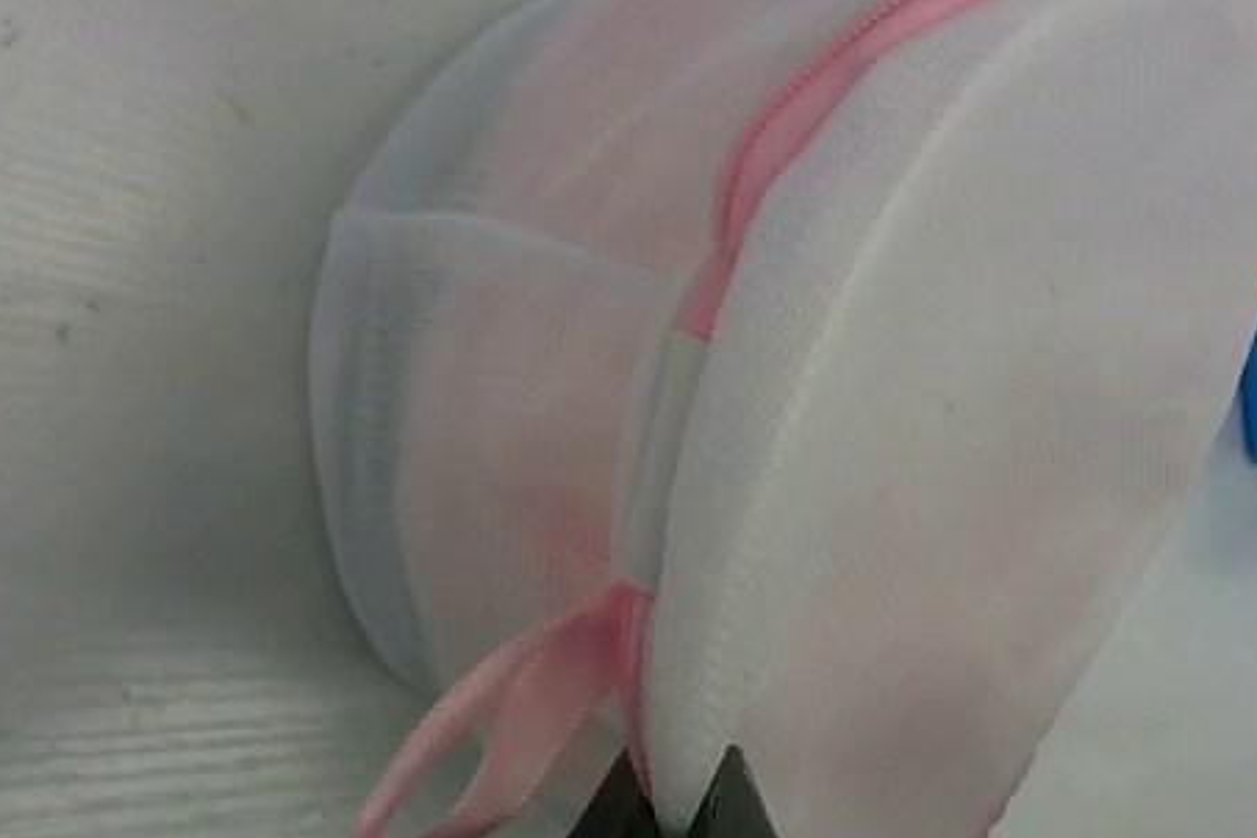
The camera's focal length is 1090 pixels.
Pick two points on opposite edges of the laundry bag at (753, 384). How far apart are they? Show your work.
Real size ≈ 17.0 cm
Edges: (315, 334), (1210, 438)
Apparent size = sqrt((1210 - 315)^2 + (438 - 334)^2) = 901 px
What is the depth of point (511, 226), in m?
0.159
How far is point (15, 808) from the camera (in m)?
0.180
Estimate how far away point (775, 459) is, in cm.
11.4
